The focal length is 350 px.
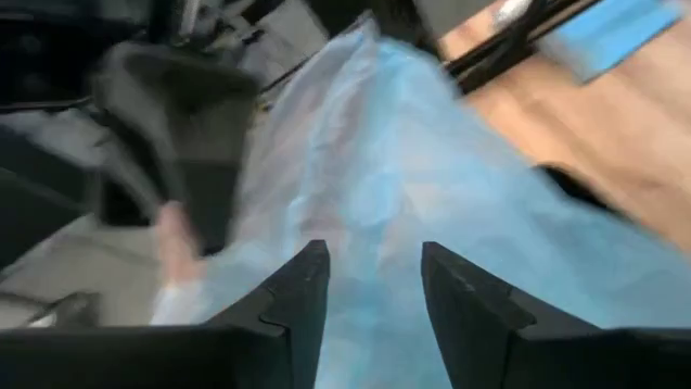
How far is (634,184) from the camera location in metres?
0.407

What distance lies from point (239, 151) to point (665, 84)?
22.04 inches

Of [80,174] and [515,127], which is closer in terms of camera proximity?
[515,127]

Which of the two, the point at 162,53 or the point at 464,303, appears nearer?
the point at 464,303

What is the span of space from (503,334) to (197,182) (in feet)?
0.369

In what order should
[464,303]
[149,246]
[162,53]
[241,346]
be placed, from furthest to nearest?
[149,246] → [162,53] → [464,303] → [241,346]

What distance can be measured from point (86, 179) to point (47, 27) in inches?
144.85

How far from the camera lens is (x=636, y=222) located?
38.7 cm

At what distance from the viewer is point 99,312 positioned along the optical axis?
7.787ft

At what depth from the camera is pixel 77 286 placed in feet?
8.907

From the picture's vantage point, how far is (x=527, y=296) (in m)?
0.070

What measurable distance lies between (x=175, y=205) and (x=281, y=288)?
0.272 ft

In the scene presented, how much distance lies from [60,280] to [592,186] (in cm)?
371.8

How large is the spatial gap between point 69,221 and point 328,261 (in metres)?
4.100

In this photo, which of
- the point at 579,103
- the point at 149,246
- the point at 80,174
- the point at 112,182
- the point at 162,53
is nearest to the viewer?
the point at 162,53

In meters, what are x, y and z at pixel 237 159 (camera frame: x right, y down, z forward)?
(-0.043, -0.014, 0.139)

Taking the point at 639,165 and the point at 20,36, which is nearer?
the point at 20,36

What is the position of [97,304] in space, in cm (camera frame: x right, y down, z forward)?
(-173.4, 76.9, 243.6)

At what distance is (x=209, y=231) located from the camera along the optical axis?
12.9 centimetres

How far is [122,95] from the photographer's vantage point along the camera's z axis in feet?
0.466

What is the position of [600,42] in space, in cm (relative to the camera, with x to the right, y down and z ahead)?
(36.9, -21.9, 50.2)

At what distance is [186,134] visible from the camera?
13.4 cm

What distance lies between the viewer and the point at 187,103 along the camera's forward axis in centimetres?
13.8
